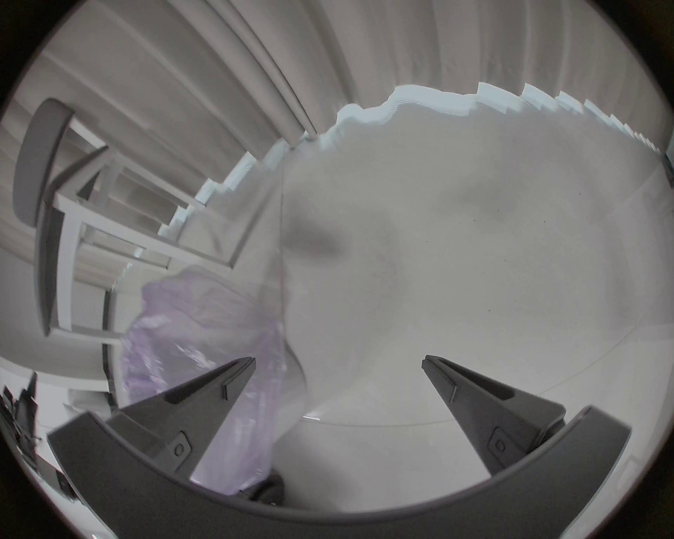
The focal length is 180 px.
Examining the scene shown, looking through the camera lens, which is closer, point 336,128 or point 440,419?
point 440,419

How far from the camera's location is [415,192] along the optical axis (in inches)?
12.23

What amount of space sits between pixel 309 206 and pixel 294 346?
29.4 cm

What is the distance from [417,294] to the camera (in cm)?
26.9

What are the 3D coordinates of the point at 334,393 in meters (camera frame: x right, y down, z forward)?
(-0.002, 0.210, 0.273)

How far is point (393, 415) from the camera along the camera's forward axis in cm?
23.1

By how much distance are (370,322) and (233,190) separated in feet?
1.95

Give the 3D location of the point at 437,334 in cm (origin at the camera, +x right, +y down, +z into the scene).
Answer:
(15.3, 9.6, 24.3)

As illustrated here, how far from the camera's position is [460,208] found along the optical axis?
0.27m

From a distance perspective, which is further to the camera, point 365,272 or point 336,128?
point 336,128

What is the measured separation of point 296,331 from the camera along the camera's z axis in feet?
1.07

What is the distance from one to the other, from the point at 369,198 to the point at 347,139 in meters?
0.21

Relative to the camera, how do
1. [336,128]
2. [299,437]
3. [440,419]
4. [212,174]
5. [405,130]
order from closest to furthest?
[440,419]
[299,437]
[405,130]
[336,128]
[212,174]

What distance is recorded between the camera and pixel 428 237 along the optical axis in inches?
11.16

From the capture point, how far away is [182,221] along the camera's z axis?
2.162 ft

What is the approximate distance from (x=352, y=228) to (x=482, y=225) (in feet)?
0.78

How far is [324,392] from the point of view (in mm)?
280

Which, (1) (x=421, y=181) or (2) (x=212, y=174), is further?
(2) (x=212, y=174)

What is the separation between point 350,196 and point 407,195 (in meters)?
0.11

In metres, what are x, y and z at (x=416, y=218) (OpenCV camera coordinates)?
(0.143, -0.092, 0.299)

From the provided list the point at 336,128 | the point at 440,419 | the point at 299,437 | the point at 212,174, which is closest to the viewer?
the point at 440,419

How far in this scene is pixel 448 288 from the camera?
0.25m

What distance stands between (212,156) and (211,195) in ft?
0.59
